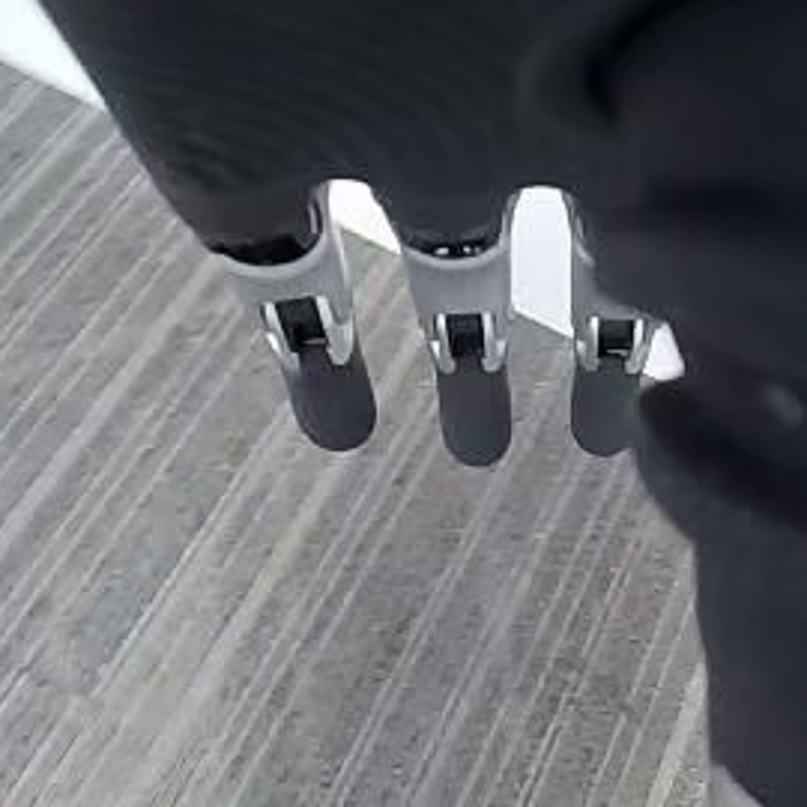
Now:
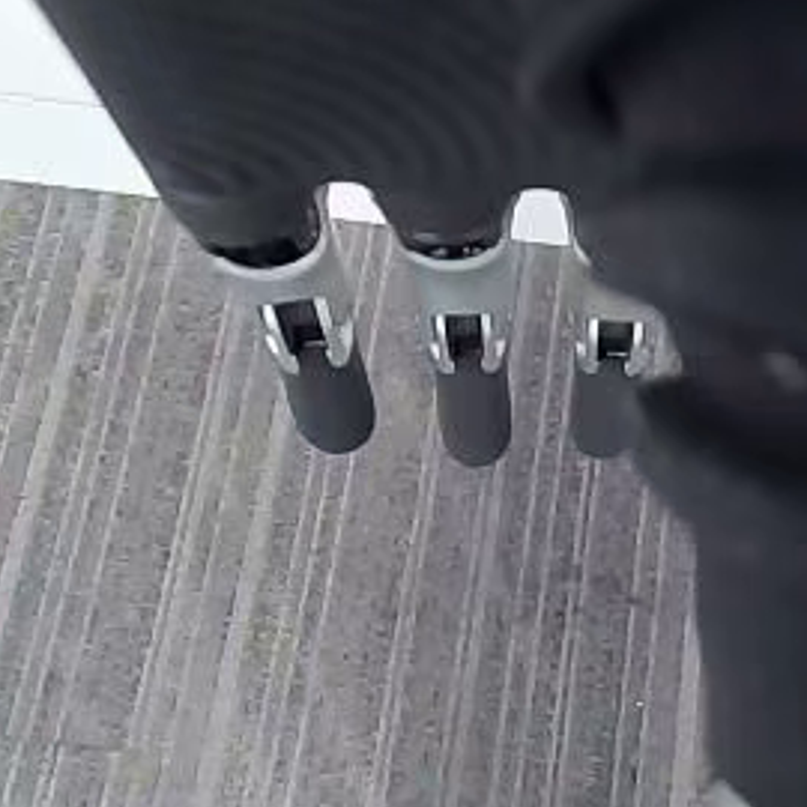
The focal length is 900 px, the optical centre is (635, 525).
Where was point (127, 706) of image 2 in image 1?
[106, 655]
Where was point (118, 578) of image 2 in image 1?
[144, 530]
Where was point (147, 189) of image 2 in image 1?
hidden
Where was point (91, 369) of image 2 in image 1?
[190, 333]
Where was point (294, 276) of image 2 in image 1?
on the gripper
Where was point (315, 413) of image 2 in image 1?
on the gripper
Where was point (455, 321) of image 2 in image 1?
on the gripper
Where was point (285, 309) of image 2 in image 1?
on the gripper
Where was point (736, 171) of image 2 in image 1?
on the gripper
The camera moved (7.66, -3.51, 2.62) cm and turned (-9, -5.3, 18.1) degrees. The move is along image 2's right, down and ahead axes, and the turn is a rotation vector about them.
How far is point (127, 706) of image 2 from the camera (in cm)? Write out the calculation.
Same point in image 1: (106, 655)
Lens distortion: small
Corrected for the turn = (106, 655) rotated by (9, 5.3, -18.1) degrees = (261, 647)
Parallax in x = 261 - 127 = 134 px
Pixels from centre = 261 - 635 = -374 px
Depth = (focal length · move right - pixels from centre · move ahead) / parallax = (900 · 7.66 - (-374) · 2.62) / 134 = (6894 - (-979.88)) / 134 = 7873.88 / 134 = 58.8 cm
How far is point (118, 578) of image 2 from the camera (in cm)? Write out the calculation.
Same point in image 1: (144, 530)
Lens distortion: small
Corrected for the turn = (144, 530) rotated by (9, 5.3, -18.1) degrees = (249, 527)
Parallax in x = 249 - 118 = 131 px
Pixels from centre = 249 - 635 = -386 px
Depth = (focal length · move right - pixels from centre · move ahead) / parallax = (900 · 7.66 - (-386) · 2.62) / 131 = (6894 - (-1011.32)) / 131 = 7905.32 / 131 = 60.3 cm
